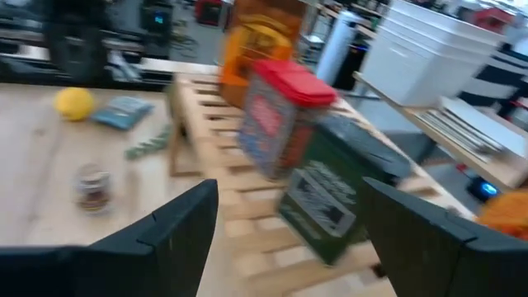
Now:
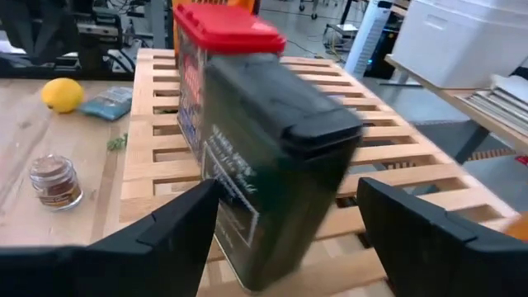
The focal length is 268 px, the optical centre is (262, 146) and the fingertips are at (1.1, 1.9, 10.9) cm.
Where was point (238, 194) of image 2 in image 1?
[334, 204]
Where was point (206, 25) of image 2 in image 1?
[297, 87]
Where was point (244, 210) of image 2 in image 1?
[338, 214]
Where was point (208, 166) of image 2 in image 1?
[299, 184]
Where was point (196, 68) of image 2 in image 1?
[279, 112]
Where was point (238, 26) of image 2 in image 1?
[313, 87]
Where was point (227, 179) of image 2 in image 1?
[321, 194]
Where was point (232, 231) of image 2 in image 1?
[318, 227]
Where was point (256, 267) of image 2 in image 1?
[336, 249]
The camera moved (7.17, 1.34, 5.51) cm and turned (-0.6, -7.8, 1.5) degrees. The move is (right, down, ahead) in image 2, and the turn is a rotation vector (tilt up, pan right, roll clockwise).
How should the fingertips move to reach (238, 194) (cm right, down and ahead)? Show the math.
In image 1: (334, 204)
Lens distortion: small
Corrected for the turn = (334, 204) rotated by (0.6, 7.8, -1.5) degrees = (376, 201)
Disparity in x = 376 - 238 = 138 px
Pixels from centre = 376 - 262 = 114 px
Depth = (focal length * move right - pixels from centre * move ahead) / disparity = (268 * 7.17 - 114 * 5.51) / 138 = (1921.56 - 628.14) / 138 = 1293.42 / 138 = 9.4 cm
Right of the camera = (x - centre x) * depth / focal length = (238 - 262) * 9.4 / 268 = -0.8 cm
Down from the camera = (y - centre y) * depth / focal length = (194 - 146) * 9.4 / 268 = 1.7 cm
Offset = (right, down, depth) - fingertips = (-0.8, 1.7, 9.4) - (1.1, 1.9, 10.9) = (-1.9, -0.2, -1.5) cm
Between the fingers? yes
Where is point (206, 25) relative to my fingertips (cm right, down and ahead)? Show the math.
In image 1: (297, 87)
Lens distortion: small
Corrected for the turn = (297, 87) rotated by (0.6, 7.8, -1.5) degrees = (333, 81)
Disparity in x = 333 - 206 = 127 px
Pixels from centre = 333 - 262 = 71 px
Depth = (focal length * move right - pixels from centre * move ahead) / disparity = (268 * 7.17 - 71 * 5.51) / 127 = (1921.56 - 391.21) / 127 = 1530.35 / 127 = 12.0 cm
Right of the camera = (x - centre x) * depth / focal length = (206 - 262) * 12.0 / 268 = -2.5 cm
Down from the camera = (y - centre y) * depth / focal length = (25 - 146) * 12.0 / 268 = -5.4 cm
Offset = (right, down, depth) - fingertips = (-2.5, -5.4, 12.0) - (1.1, 1.9, 10.9) = (-3.6, -7.3, 1.1) cm
Between the fingers? no
